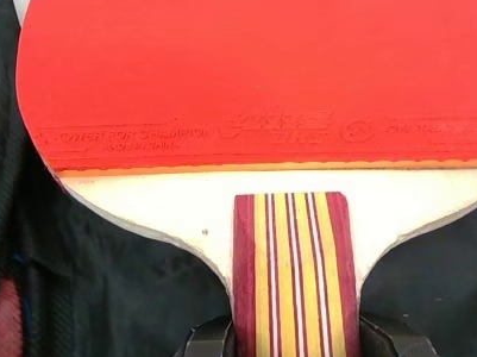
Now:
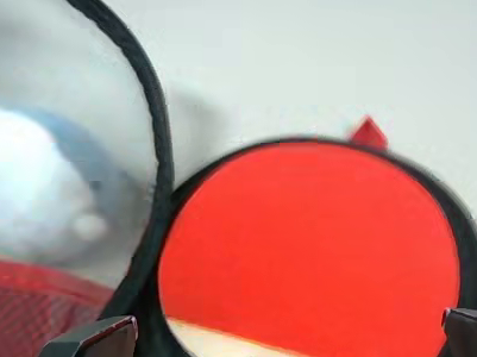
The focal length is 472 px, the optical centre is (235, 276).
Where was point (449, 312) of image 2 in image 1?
on the gripper
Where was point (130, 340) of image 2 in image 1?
on the gripper
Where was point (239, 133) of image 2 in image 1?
out of view
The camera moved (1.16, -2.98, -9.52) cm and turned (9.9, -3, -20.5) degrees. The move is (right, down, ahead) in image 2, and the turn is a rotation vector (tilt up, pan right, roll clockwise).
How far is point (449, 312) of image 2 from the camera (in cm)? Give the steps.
In image 1: it moves with the camera, so can't triangulate
Depth ≈ 10.2 cm
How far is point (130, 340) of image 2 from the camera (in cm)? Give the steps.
In image 1: it moves with the camera, so can't triangulate
Depth ≈ 10.0 cm
